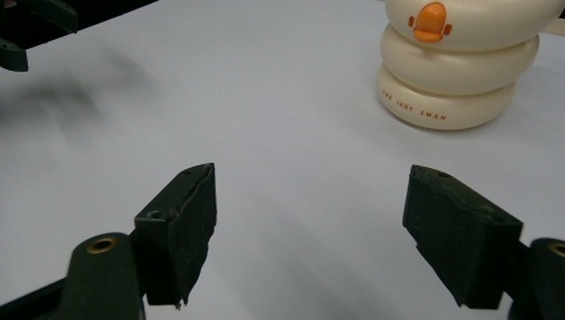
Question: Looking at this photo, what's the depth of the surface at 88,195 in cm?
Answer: 23.4 cm

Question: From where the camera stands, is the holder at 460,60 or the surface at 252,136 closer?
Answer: the holder at 460,60

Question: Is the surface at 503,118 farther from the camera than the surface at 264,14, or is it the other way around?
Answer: the surface at 264,14

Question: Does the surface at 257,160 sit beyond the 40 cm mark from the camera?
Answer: no

